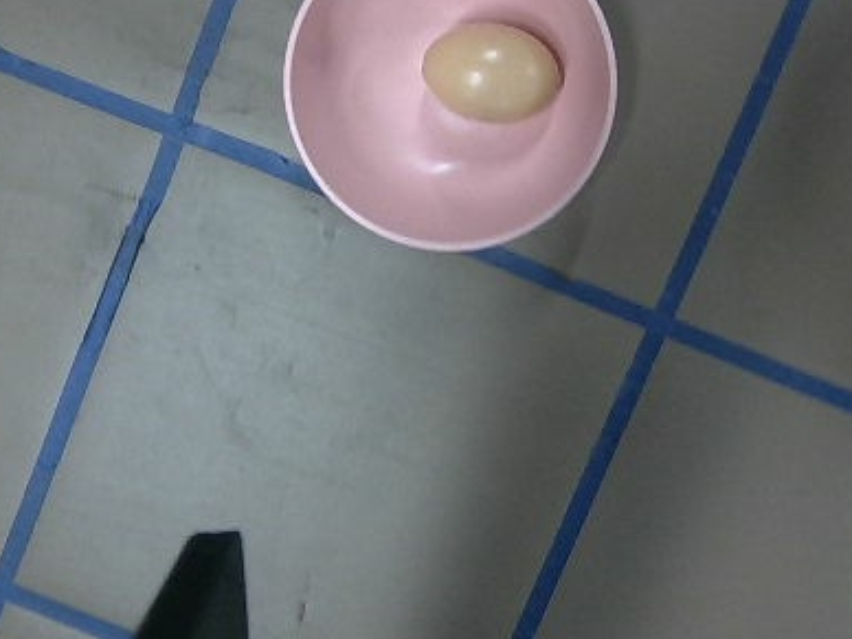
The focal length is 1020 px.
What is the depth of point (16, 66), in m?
0.469
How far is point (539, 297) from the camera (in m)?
0.477
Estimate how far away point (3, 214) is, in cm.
47.4
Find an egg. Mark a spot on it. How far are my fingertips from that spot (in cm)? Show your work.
Where the fingertips would meet: at (545, 550), depth ≈ 16.0 cm
Egg: at (488, 71), depth ≈ 43.0 cm
Forward = object depth - fingertip depth = 43.0 - 16.0 = 27.0 cm
Right of the fingertips ≈ -0.4 cm
Down from the fingertips ≈ -10.5 cm
Total distance = sqrt(forward^2 + right^2 + down^2) = sqrt(27.0^2 + (-0.4)^2 + (-10.5)^2) = 29.0 cm
